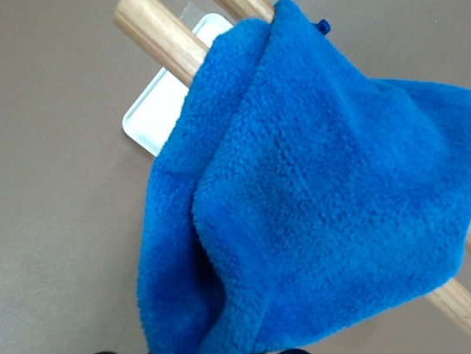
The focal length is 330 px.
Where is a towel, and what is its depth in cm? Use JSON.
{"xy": [313, 195], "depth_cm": 10.7}
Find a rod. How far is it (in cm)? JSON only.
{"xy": [152, 33], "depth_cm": 10.4}
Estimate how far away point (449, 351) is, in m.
0.299
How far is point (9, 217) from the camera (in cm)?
22.7
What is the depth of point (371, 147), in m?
0.112
